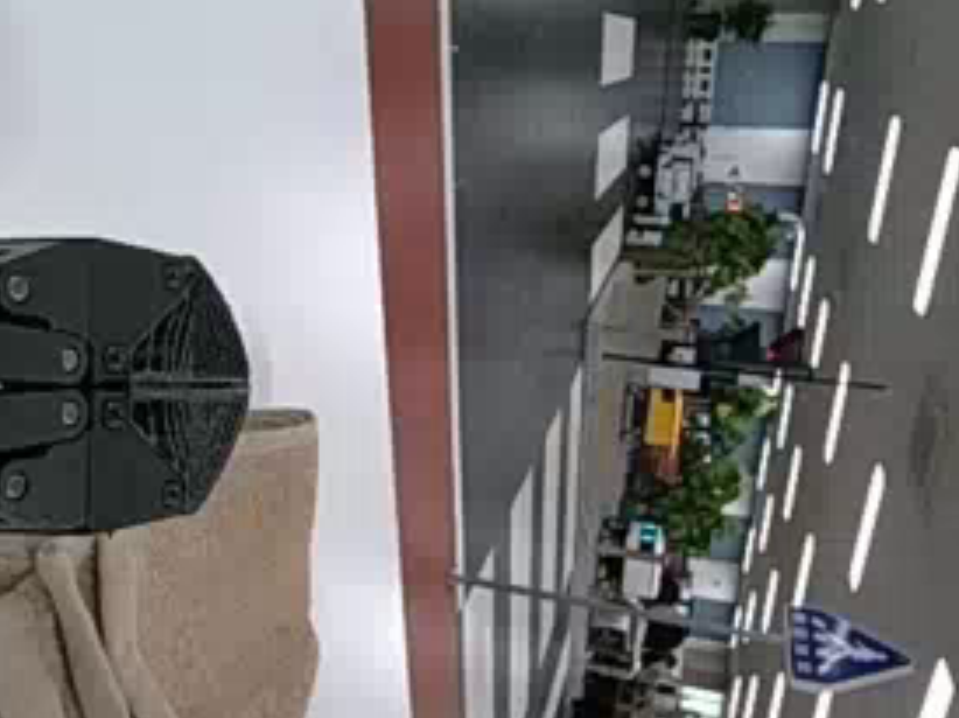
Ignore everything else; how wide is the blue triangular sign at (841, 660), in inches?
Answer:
Probably around 18.4 in.
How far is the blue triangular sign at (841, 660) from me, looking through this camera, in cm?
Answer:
The depth is 309.4 cm.
